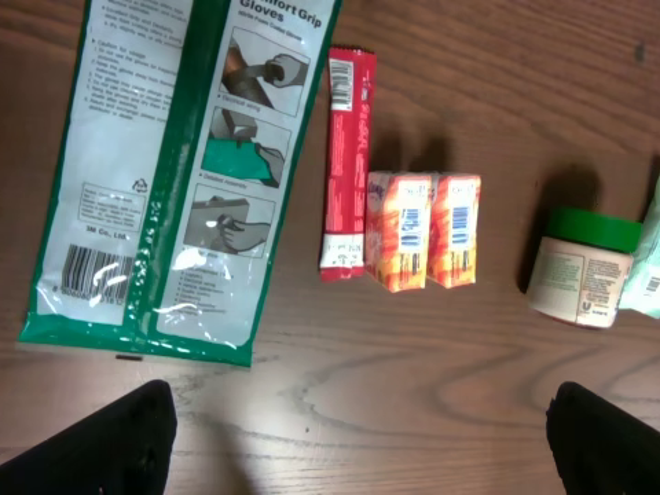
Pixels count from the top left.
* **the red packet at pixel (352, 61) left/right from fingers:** left by 0.3 cm
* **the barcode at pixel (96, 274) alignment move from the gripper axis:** left by 15.6 cm, down by 5.9 cm
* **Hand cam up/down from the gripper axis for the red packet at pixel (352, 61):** up
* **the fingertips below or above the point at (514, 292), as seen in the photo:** below
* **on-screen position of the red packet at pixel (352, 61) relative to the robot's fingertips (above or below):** above
